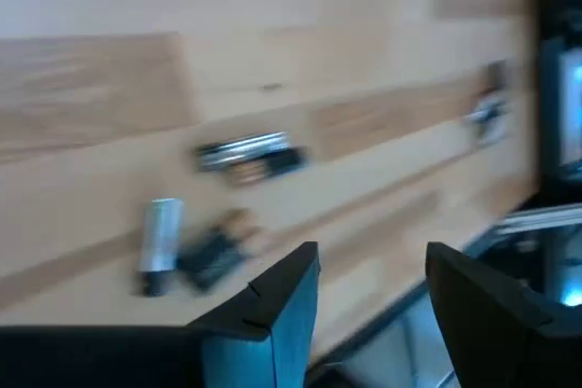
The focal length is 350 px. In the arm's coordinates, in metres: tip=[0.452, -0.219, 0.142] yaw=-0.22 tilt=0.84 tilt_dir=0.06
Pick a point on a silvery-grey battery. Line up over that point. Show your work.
Silvery-grey battery: at (164, 211)
Where the gripper would land: (193, 213)
Error right in the picture ≈ -0.015 m
Error up in the picture ≈ 0.002 m
Picture right, in the arm's axes = (cos(yaw), sin(yaw)) = (cos(-0.22), sin(-0.22)) = (0.976, -0.218)
Picture up, in the arm's axes = (-sin(yaw), cos(yaw)) = (0.218, 0.976)
Move = error right × picture right + error up × picture up = -0.015 × (0.976, -0.218) + 0.002 × (0.218, 0.976) = (-0.014, 0.005) m
New position = tip + move = (0.452, -0.219) + (-0.014, 0.005) = (0.438, -0.214) m
Distance to move = √((-0.014)² + 0.005²) = 0.015 m
Already lined up (within 0.02 m)? 0.015 < 0.02, so yes
